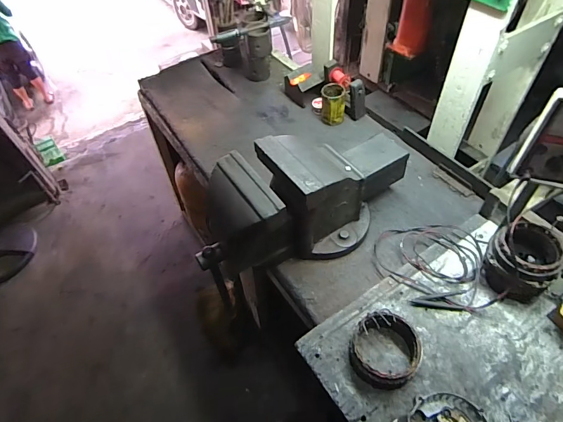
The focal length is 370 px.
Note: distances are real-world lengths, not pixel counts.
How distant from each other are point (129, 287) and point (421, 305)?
4.883 feet

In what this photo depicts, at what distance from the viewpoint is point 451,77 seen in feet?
3.469

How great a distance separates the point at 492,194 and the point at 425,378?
480 millimetres

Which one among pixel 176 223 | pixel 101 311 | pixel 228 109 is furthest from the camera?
pixel 176 223

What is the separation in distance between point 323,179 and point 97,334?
1424mm

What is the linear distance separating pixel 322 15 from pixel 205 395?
1.557 meters

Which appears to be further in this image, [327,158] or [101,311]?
[101,311]

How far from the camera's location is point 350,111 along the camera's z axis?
1242 mm

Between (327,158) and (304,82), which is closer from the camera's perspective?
(327,158)

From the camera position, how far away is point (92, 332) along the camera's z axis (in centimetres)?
165.6

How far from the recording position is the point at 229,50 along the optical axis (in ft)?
4.941

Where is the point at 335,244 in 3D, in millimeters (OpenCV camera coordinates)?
(133, 83, 901)

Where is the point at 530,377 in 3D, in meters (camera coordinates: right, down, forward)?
(0.470, 0.315, 0.690)

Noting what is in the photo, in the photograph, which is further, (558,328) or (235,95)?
(235,95)

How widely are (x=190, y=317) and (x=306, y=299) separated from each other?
1.014 metres

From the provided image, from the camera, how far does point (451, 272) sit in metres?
0.839

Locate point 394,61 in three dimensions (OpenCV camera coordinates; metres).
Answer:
(0.821, -1.089, 2.671)

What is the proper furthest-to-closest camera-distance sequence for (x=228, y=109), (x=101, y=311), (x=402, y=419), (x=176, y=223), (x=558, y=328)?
(x=176, y=223) > (x=101, y=311) > (x=228, y=109) > (x=558, y=328) > (x=402, y=419)

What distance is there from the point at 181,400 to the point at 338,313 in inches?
39.20

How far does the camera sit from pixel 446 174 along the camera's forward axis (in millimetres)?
1077

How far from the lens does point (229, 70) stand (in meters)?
1.541

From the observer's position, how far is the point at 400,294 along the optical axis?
0.817 meters

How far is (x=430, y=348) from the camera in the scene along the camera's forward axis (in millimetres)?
738
